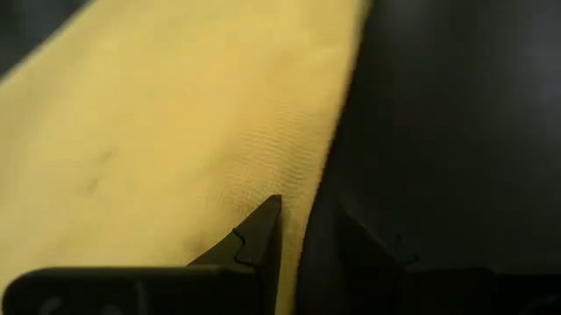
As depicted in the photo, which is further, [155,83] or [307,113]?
[155,83]

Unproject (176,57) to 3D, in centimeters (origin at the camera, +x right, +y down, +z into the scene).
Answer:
(-5.7, -5.5, 15.1)

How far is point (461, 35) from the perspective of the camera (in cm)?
13.1

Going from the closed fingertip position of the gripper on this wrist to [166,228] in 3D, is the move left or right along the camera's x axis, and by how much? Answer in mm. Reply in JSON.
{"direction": "left", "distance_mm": 54}

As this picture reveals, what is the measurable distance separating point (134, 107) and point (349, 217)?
115 mm

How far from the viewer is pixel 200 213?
0.352ft

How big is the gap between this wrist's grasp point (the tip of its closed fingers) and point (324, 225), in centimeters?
1.1

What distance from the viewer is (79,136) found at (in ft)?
0.441

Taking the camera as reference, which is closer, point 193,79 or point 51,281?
point 51,281

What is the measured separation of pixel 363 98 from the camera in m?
0.123

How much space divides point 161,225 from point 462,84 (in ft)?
0.442

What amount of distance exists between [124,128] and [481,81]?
0.525ft

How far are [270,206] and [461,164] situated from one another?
7.1 cm

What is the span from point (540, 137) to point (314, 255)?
0.095 metres

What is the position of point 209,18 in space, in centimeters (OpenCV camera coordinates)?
(-4.2, -8.2, 16.2)

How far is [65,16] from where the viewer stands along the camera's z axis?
187 mm

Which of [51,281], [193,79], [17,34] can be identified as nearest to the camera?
[51,281]

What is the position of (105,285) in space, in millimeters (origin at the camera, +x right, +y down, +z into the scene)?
(-22, 16, 35)

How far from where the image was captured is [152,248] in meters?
0.105

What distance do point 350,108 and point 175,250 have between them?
0.294 ft

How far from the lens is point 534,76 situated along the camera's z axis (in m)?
0.116

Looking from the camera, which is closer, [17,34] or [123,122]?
[123,122]

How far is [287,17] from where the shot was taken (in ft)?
0.500

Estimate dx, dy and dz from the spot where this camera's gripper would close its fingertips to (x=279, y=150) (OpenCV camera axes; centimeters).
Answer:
(-1.2, -2.3, 0.6)

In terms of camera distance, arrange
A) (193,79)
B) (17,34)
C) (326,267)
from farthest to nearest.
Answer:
(17,34), (193,79), (326,267)

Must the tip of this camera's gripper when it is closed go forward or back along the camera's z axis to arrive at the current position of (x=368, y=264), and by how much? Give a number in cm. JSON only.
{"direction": "back", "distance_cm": 3.7}

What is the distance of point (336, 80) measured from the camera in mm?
128
